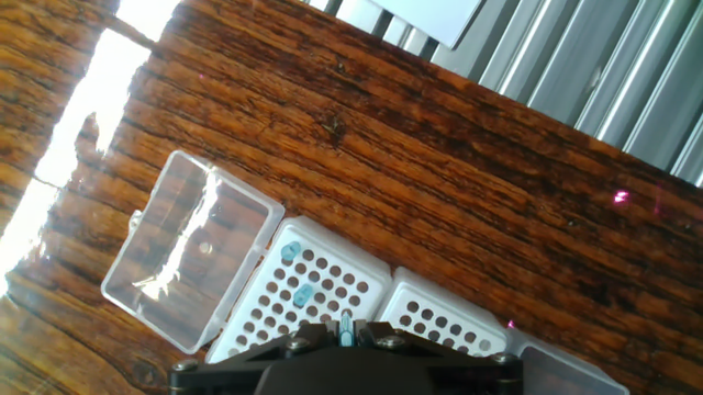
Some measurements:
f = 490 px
**Question:** The holder at column 328, row 281 — depth, in metres? Just the number.
**Answer:** 0.331

**Question:** camera to the spot at column 349, row 210 distance pls
I need it in metres. Just the number.
**Answer:** 0.385

**Question:** How far is the spot at column 60, row 217 from me, looking through this camera, in metres? Just the number.
**Answer:** 0.400

**Question:** Could you estimate how far the spot at column 567, row 190 is from the camera, in metres? Just the number.
**Answer:** 0.372

**Question:** the depth at the spot at column 588, row 194, in metres? Just the number.
**Answer:** 0.371

